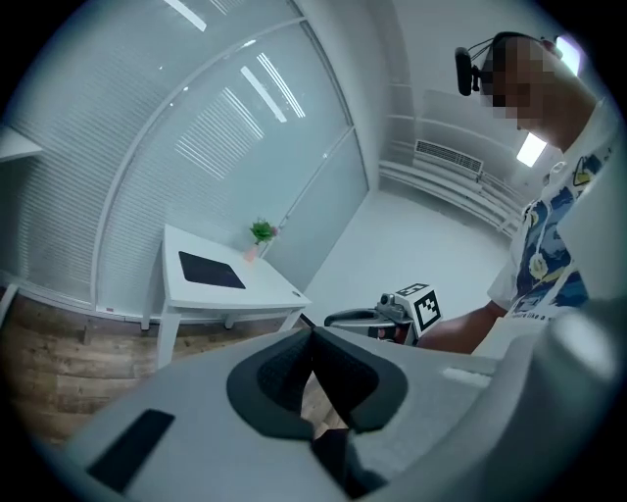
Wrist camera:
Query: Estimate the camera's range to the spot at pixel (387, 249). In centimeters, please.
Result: 207.4 centimeters
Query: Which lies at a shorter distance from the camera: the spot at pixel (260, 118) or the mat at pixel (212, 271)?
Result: The mat at pixel (212, 271)
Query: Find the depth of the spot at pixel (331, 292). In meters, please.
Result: 2.126 meters
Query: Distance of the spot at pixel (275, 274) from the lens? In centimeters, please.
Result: 112.4 centimeters
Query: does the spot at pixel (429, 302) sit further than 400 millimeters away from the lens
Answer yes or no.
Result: No
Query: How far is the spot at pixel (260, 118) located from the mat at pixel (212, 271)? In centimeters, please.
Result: 96.4 centimeters
